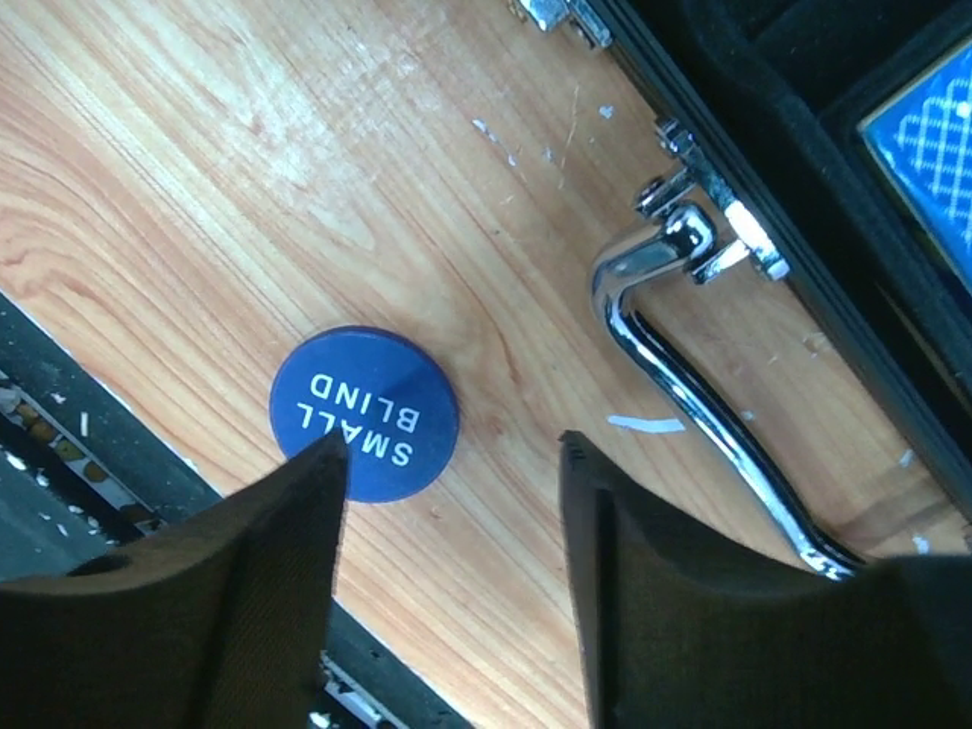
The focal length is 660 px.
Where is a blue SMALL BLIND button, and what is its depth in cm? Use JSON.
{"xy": [362, 383], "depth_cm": 15.9}
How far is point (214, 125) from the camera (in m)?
0.143
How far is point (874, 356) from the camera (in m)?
0.110
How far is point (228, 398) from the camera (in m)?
0.168
